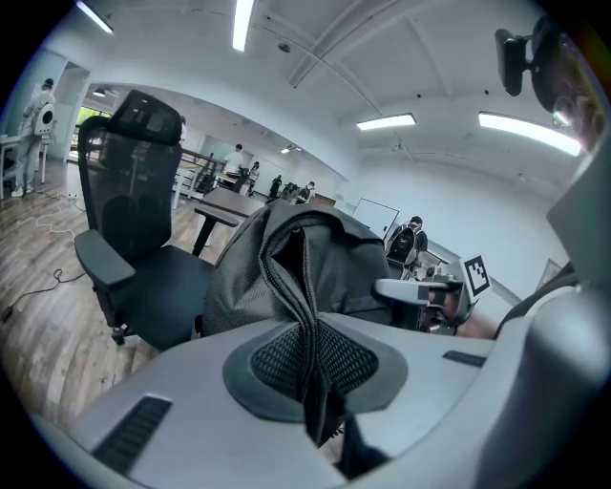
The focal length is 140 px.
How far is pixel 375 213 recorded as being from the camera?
3221 mm

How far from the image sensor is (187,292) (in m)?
0.487

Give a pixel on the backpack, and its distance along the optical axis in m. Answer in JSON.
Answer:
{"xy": [297, 287], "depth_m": 0.100}

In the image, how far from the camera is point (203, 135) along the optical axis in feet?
11.586

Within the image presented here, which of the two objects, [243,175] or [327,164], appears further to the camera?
[327,164]

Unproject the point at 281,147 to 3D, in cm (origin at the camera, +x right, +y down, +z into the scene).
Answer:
(-100.7, -352.9, 473.9)

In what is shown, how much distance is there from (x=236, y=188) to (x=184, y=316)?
2.768 m

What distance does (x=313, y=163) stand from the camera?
4.957 meters

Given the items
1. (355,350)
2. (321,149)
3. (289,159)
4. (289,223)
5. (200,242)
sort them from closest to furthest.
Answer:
(355,350), (289,223), (200,242), (321,149), (289,159)

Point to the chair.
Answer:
(134, 248)

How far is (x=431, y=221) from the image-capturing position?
91.04 inches

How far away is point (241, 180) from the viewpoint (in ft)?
8.424

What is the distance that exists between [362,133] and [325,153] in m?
1.124

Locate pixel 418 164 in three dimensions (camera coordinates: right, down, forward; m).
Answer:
(2.567, -1.814, 2.631)

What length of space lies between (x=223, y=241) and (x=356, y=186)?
3.641 metres

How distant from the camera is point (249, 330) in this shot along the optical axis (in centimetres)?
7.5

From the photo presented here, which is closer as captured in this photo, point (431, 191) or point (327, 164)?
point (431, 191)

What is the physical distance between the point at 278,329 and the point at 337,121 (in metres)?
4.571

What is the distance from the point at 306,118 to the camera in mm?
2912
